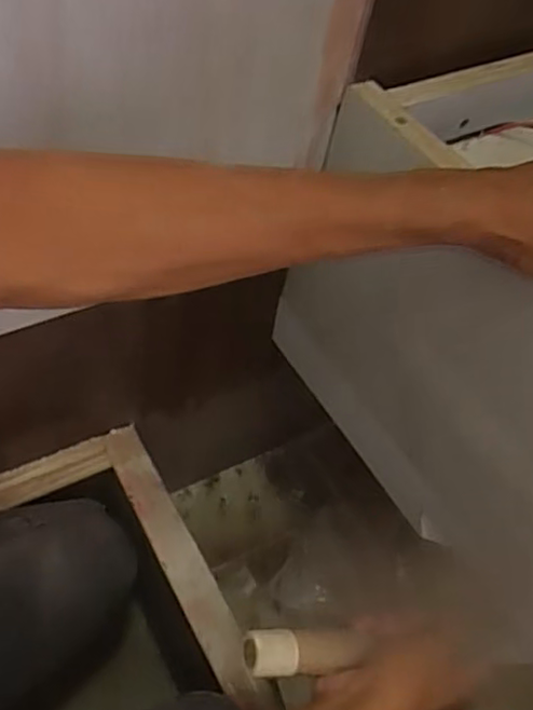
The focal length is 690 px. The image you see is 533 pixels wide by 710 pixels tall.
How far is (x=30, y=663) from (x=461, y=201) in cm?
41.6

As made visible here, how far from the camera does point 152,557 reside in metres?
0.594

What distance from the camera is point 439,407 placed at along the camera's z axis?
0.545 meters

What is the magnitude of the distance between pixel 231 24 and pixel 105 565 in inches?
16.59

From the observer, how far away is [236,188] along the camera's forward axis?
1.044 feet

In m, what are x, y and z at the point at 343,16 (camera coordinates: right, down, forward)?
(0.046, -0.209, 0.426)

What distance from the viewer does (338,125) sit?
0.491 metres

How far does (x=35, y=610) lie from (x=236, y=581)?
0.317 m

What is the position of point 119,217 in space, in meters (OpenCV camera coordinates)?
(-0.066, -0.061, 0.297)

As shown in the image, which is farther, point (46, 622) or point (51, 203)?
point (46, 622)

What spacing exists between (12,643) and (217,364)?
1.078 ft

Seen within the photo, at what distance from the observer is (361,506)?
86.5 centimetres

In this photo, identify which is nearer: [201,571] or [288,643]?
[288,643]

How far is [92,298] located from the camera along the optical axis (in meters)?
0.315

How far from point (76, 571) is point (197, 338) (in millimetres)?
238

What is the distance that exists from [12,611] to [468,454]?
363mm

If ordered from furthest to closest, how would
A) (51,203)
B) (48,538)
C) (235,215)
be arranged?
(48,538) > (235,215) > (51,203)

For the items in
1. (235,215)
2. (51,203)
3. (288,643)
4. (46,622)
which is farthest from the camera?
(46,622)

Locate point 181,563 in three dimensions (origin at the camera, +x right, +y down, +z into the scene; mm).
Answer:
(-76, 182, 597)

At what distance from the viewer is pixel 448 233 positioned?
352 millimetres

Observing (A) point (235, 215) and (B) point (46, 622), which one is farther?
(B) point (46, 622)

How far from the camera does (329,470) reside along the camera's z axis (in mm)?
897

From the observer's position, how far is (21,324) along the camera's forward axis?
0.461 m
